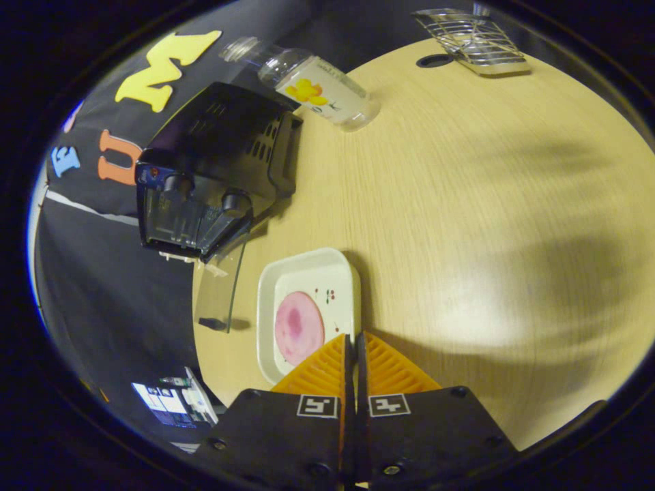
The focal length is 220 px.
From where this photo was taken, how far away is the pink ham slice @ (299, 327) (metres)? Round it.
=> 0.19 m
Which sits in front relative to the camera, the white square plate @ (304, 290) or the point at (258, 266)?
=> the white square plate @ (304, 290)
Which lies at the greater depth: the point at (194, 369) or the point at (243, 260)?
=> the point at (194, 369)
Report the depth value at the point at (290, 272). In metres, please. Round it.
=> 0.22 m
